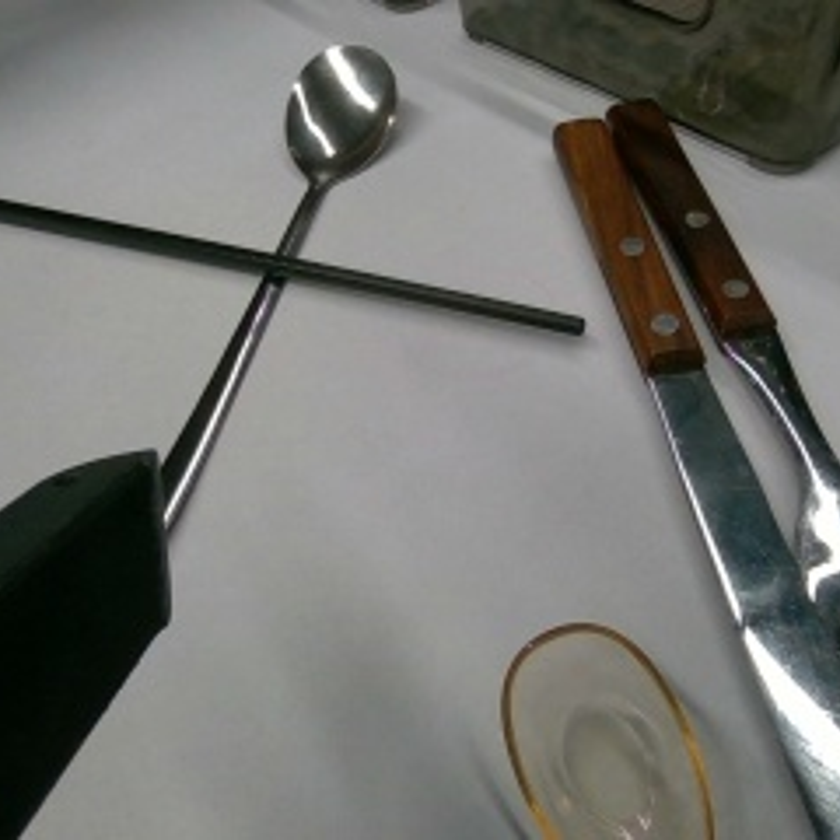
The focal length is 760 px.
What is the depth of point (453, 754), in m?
0.12
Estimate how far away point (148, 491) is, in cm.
8.1
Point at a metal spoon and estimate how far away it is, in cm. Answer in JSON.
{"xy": [341, 110], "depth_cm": 23.6}
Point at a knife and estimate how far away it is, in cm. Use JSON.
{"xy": [789, 642], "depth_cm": 12.6}
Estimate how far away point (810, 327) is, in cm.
17.3
